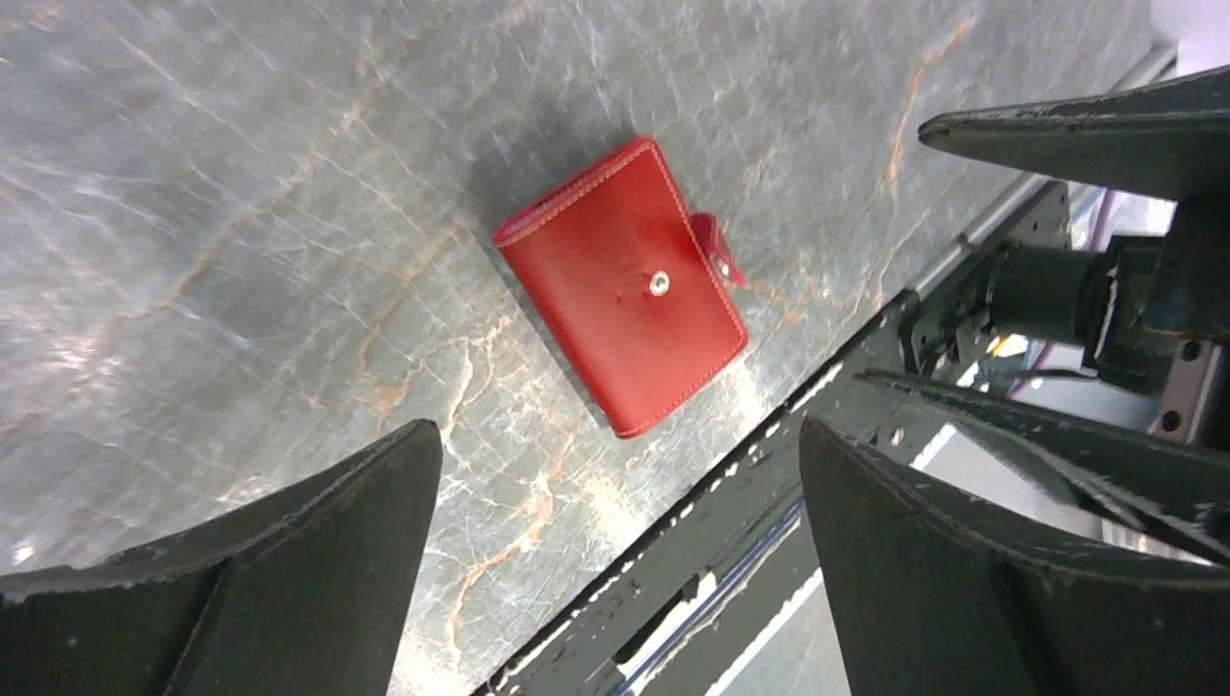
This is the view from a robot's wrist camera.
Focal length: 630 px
Q1. To pick up the wallet, how wide is it across? Roughly is fine.
A1. 82 mm

